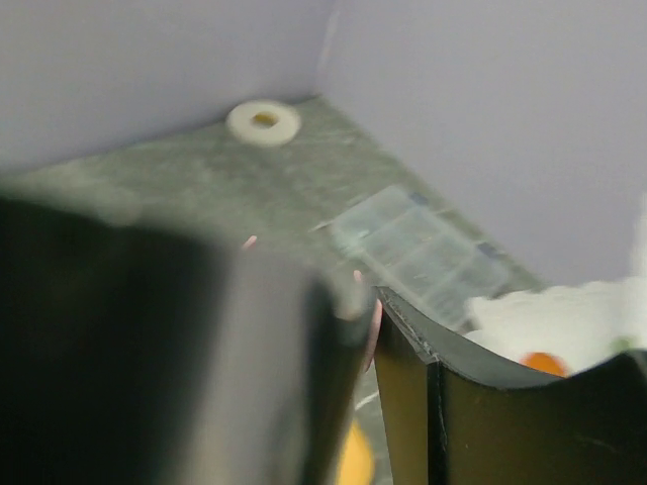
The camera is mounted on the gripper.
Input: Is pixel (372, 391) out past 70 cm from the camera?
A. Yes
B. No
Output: B.
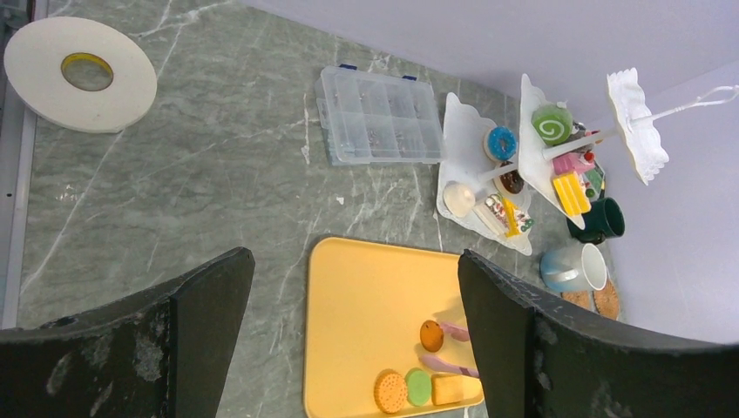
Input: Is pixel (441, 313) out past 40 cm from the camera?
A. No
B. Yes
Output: B.
